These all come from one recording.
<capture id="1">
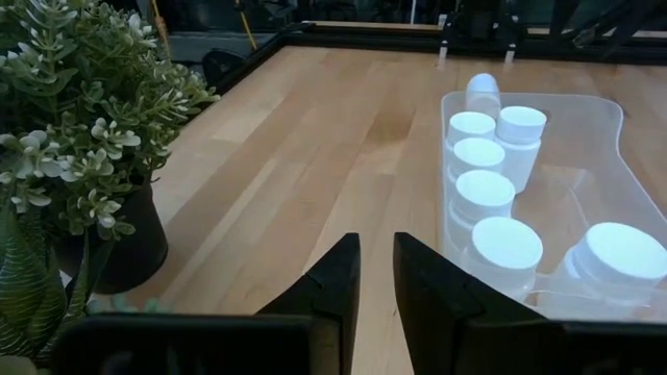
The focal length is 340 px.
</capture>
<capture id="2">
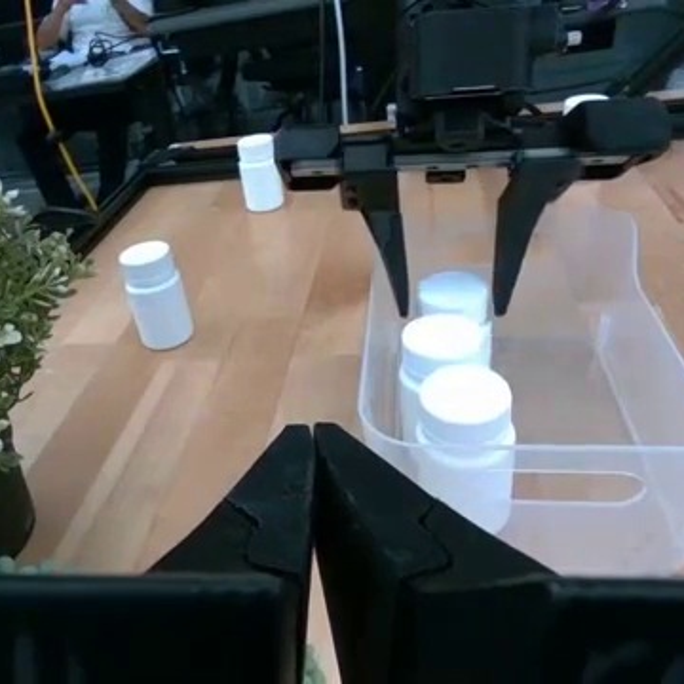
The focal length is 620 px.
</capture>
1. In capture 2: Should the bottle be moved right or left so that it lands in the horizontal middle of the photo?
right
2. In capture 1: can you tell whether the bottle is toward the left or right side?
right
